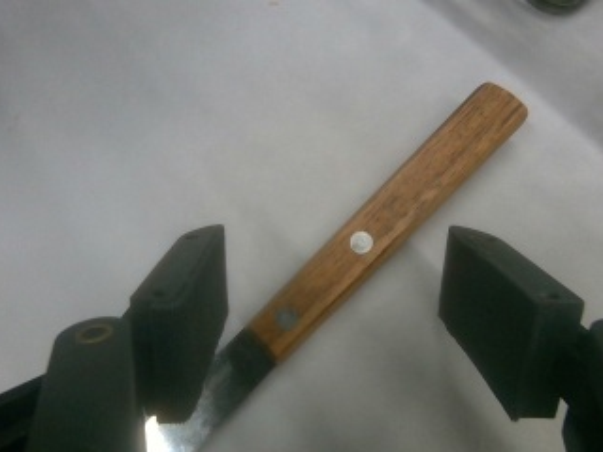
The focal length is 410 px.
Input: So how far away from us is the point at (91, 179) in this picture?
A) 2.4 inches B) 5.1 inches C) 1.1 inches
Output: B
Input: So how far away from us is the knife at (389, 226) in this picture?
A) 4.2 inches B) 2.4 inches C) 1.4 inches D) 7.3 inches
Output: A
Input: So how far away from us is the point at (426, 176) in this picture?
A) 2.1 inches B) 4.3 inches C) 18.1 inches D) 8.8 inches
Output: B
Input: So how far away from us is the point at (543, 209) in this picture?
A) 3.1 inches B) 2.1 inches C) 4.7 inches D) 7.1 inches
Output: C
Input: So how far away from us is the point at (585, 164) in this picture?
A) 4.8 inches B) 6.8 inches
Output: A
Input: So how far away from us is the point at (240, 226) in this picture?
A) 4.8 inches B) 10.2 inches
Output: A
